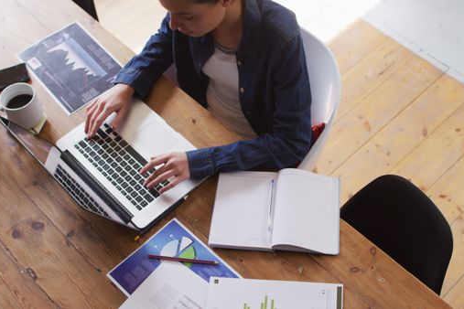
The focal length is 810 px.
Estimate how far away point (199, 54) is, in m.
2.299
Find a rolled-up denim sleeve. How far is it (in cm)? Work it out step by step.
Position in the image: (284, 123)
Edge pixels: (203, 176), (307, 72)
Span in pixels = √((307 - 203)² + (176 - 72)²) = 147 px
Real span ≈ 38.4 cm
Depth = focal length · real span / span in pixels = 810 · 38.4 / 147 = 211.6 cm
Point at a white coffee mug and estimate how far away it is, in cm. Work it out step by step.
Position in the image: (22, 111)
Edge pixels: (1, 92), (40, 121)
Span in pixels = √((40 - 1)² + (121 - 92)²) = 49 px
Real span ≈ 12.5 cm
Depth = focal length · real span / span in pixels = 810 · 12.5 / 49 = 206.6 cm
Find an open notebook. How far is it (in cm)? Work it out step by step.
Position in the image: (276, 212)
Edge pixels: (213, 210), (339, 213)
Span in pixels = √((339 - 213)² + (213 - 210)²) = 126 px
Real span ≈ 30.7 cm
Depth = focal length · real span / span in pixels = 810 · 30.7 / 126 = 197.4 cm
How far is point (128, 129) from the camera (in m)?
2.162
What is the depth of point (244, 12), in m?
2.139
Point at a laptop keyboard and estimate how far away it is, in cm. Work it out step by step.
Position in the image: (120, 165)
Edge pixels: (93, 137), (153, 200)
Span in pixels = √((153 - 93)² + (200 - 137)²) = 87 px
Real span ≈ 22.3 cm
Depth = focal length · real span / span in pixels = 810 · 22.3 / 87 = 207.6 cm
